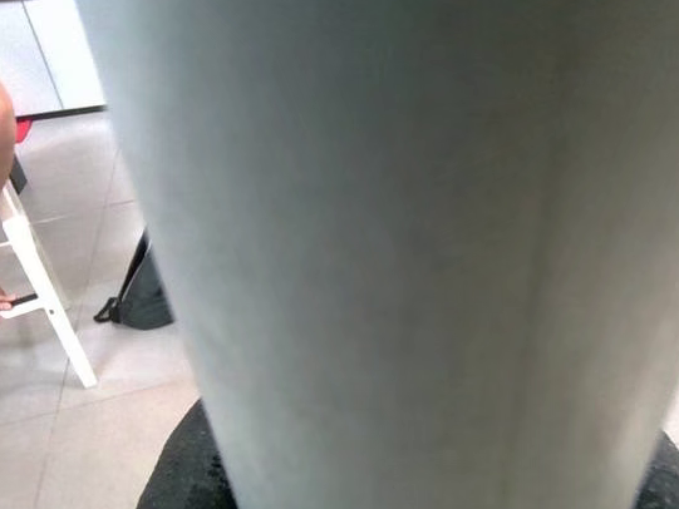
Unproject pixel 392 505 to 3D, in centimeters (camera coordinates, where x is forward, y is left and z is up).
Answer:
(6.0, -0.6, -3.0)

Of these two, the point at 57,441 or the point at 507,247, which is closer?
the point at 507,247

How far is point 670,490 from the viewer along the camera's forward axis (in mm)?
62

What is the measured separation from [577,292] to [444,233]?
0.58 inches

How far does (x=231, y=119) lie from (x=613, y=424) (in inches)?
2.05

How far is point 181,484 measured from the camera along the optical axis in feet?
0.22

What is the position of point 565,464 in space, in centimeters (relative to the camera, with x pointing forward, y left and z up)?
(5.6, -2.6, -2.4)

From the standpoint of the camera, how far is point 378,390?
0.05m

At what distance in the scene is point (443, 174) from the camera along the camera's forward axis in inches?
1.75

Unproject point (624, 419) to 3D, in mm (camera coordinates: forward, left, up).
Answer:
(56, -32, -19)

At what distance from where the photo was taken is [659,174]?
0.04 m

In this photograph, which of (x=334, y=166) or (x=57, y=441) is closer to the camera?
(x=334, y=166)

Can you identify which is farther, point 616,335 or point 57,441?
point 57,441

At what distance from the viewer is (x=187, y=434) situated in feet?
0.24

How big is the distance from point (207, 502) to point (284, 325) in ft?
0.10

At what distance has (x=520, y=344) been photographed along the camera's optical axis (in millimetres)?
50

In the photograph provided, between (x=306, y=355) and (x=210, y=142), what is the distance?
2.3 centimetres

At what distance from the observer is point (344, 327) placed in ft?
0.17

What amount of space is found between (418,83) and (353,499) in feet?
0.16

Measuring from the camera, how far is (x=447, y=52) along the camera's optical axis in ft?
0.14
